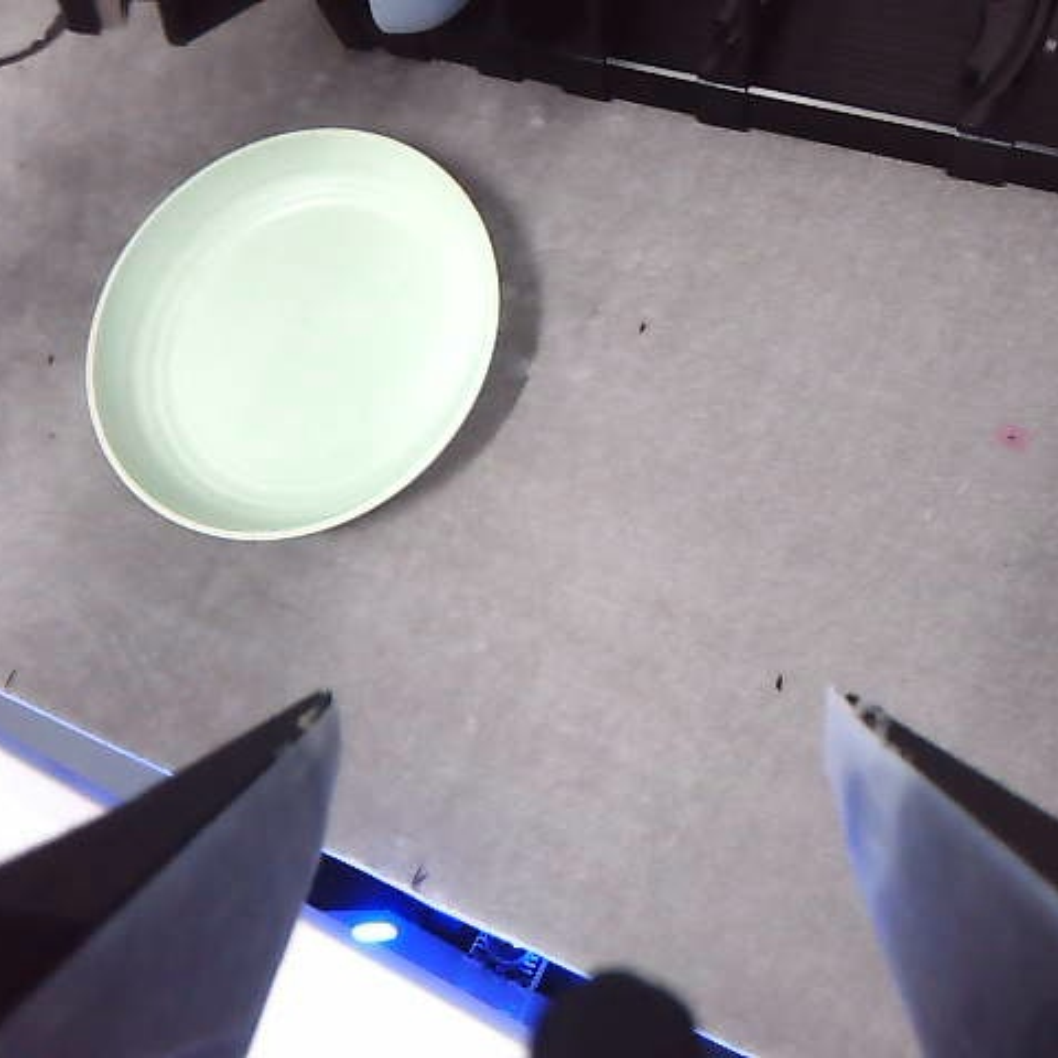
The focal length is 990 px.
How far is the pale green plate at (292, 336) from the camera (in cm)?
44.5
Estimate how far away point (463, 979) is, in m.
0.384
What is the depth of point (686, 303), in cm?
43.4
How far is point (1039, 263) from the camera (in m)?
0.406
